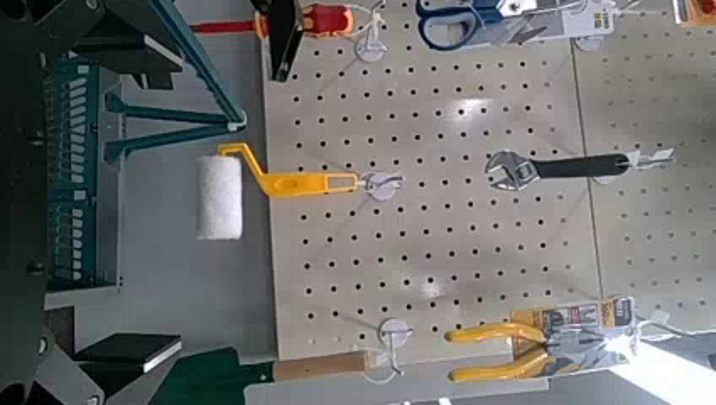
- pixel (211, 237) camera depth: 34.2 cm
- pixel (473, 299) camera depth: 43.6 cm
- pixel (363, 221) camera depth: 43.6 cm
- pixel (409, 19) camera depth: 46.2 cm
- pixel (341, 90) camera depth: 44.9 cm
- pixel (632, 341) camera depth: 37.0 cm
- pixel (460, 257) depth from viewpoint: 43.9 cm
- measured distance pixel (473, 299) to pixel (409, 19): 35.8 cm
